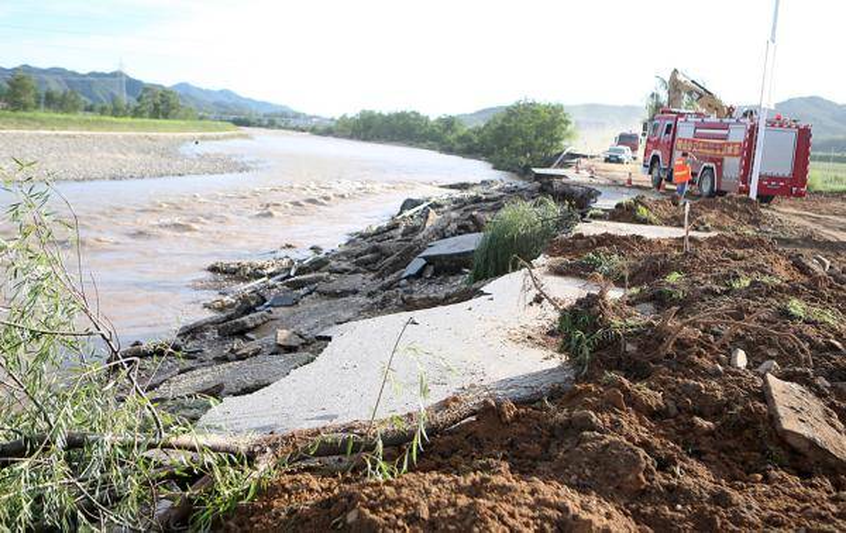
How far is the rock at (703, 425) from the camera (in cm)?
444.9
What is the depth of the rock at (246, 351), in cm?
894.5
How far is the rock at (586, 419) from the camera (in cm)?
429.3
